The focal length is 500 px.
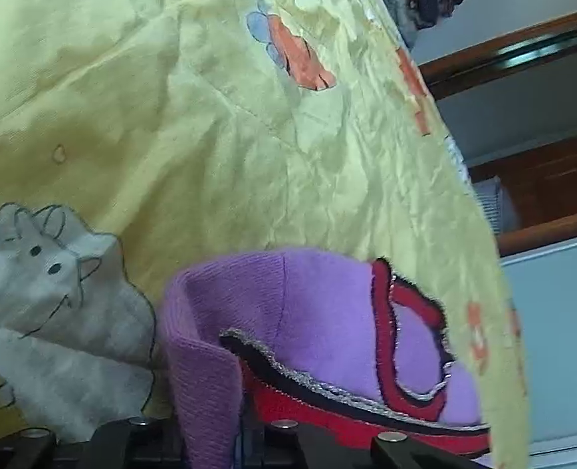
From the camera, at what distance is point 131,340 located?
0.132 metres

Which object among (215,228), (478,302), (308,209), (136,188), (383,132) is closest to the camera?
(136,188)

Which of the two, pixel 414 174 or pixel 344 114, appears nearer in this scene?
pixel 344 114

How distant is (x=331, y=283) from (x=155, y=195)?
4.11 inches

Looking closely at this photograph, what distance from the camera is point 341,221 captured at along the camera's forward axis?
11.05 inches

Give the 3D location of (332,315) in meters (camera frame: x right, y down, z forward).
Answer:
(0.020, 0.037, 0.226)

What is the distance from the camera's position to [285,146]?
0.245m

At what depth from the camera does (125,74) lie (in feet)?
0.521

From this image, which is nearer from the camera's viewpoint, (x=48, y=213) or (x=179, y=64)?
(x=48, y=213)

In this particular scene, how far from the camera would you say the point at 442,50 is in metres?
2.337

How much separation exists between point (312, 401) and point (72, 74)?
0.151 m

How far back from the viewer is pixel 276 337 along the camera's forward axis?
188mm

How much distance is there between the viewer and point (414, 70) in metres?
0.689

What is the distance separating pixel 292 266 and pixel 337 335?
4.5 centimetres

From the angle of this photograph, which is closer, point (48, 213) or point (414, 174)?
point (48, 213)

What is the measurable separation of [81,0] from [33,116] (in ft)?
0.181

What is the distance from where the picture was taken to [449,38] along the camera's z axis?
7.476 ft

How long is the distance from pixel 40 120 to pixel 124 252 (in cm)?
4.6

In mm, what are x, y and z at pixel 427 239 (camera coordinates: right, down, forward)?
(130, 3, 453)

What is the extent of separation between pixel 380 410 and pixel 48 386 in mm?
187

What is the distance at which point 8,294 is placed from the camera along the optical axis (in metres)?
0.104

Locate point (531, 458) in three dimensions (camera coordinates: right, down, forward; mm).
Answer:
(645, 545, 1072)

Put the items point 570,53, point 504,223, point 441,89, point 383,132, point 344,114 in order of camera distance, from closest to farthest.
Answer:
point 344,114 → point 383,132 → point 504,223 → point 570,53 → point 441,89
